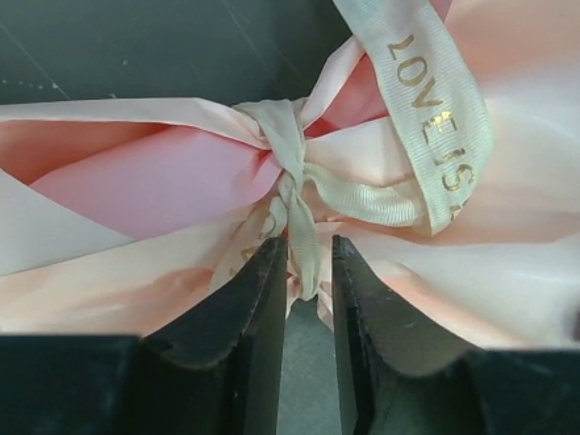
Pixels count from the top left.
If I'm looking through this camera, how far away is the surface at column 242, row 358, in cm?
about 6.9 cm

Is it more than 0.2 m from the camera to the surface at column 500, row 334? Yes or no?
no

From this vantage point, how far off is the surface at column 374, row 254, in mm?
about 151 mm

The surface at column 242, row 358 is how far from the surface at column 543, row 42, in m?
about 0.125 m

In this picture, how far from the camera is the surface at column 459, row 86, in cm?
about 13.5 cm

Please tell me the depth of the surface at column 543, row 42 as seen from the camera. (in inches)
about 5.5 in

